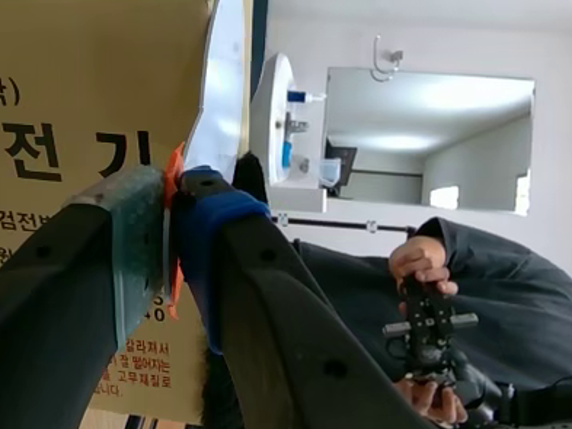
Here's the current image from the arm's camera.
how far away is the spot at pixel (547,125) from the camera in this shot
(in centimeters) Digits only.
257.5
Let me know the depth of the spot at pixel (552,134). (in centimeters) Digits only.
257.5
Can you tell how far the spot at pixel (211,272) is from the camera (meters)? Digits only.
0.091
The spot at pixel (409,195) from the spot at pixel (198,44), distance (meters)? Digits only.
2.913
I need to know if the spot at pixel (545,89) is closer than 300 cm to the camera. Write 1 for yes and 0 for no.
1
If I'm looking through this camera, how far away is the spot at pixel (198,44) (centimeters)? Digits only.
13.7
